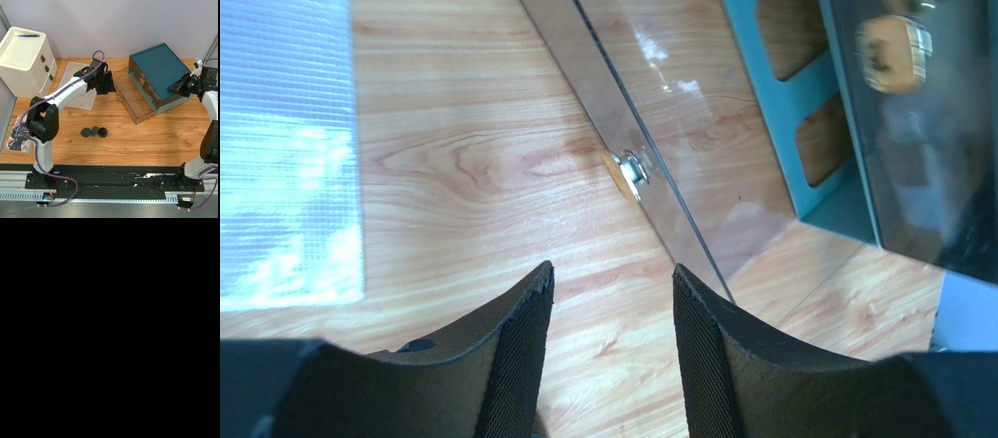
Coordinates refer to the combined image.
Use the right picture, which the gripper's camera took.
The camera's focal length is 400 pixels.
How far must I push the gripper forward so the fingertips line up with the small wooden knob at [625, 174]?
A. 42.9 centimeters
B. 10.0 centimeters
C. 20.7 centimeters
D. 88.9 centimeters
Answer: B
